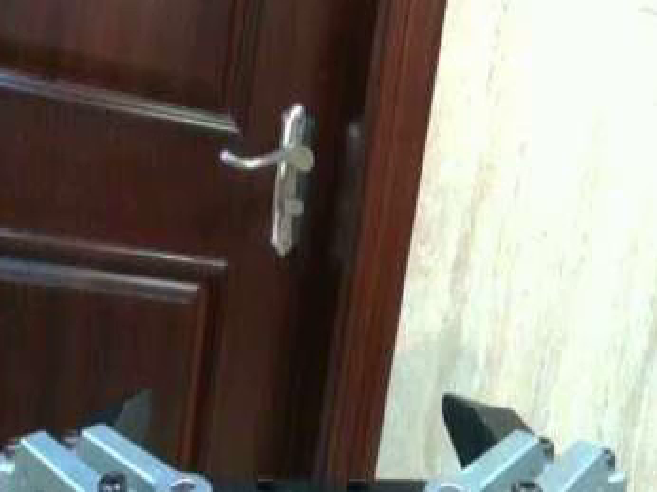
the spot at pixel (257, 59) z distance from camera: 30.0 inches
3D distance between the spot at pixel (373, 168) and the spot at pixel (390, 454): 11.0 inches
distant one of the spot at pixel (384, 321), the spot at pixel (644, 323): the spot at pixel (644, 323)
